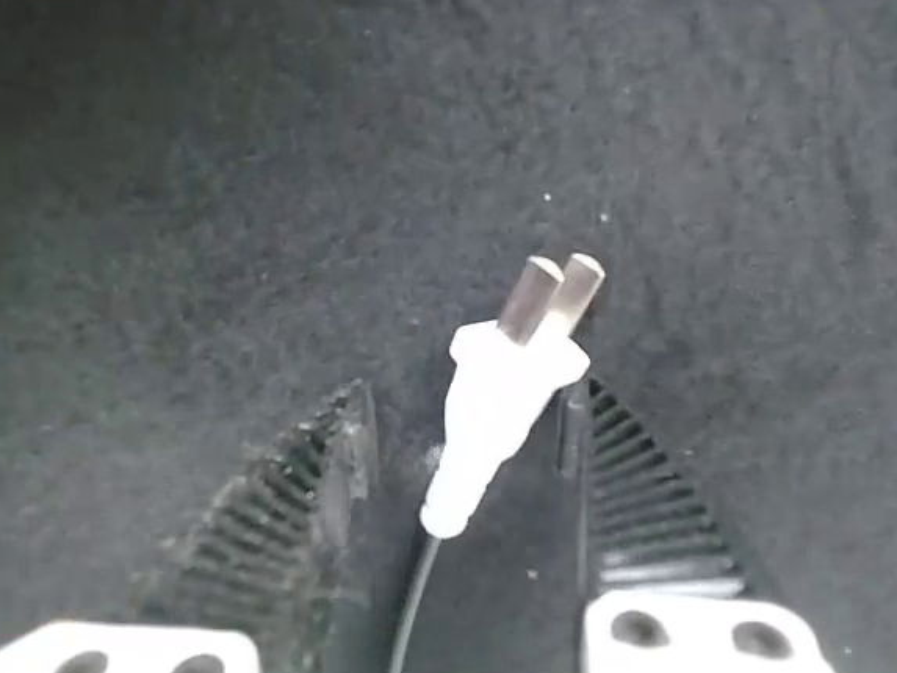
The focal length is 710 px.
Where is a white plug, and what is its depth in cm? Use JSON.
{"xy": [518, 359], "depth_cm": 11.4}
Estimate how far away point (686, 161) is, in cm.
11.9
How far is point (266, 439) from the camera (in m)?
0.116
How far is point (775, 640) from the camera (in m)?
0.075
